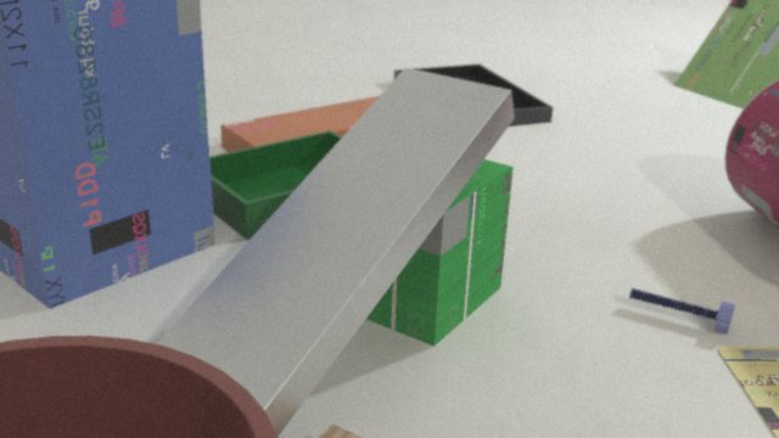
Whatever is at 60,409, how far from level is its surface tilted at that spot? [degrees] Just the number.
90
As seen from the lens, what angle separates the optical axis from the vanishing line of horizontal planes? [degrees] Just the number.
26
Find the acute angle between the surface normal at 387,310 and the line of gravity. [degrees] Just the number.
90
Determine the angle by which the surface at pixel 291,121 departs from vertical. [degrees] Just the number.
90
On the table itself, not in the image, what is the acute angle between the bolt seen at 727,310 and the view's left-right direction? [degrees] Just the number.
28
